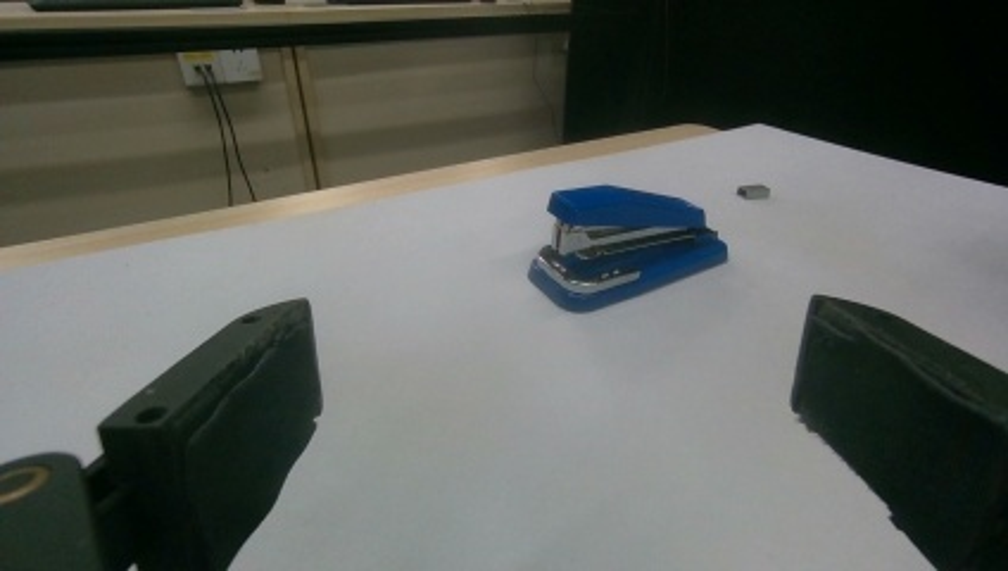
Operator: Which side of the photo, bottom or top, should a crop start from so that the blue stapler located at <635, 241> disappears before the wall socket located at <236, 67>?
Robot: bottom
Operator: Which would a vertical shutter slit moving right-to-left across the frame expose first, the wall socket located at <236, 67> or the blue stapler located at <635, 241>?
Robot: the blue stapler
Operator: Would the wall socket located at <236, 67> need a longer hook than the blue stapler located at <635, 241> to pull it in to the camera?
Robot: yes
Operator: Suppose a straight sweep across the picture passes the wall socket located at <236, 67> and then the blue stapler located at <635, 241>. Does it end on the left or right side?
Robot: right
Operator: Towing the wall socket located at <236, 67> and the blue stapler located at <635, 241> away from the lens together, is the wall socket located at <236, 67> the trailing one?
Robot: no
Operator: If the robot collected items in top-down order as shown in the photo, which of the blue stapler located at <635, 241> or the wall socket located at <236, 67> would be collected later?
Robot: the blue stapler
